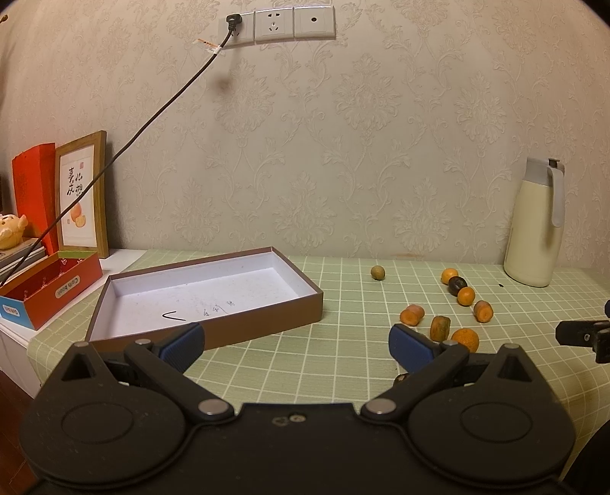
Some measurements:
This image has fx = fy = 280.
Am I right that the spot at [393, 401] is closer to the camera than the spot at [284, 205], or not?
=> yes
Am I right that the spot at [300, 198] is closer to the camera than the spot at [129, 377], or not?
=> no
Am I right that the spot at [302, 388] is closer to the camera than the spot at [96, 54], or not?
=> yes
Calculate the distance from the spot at [96, 54] to the spot at [129, 377]. In mm, please. Number only.
=> 944
What is the depth value of the spot at [288, 51] in mm? Number only.
=> 488
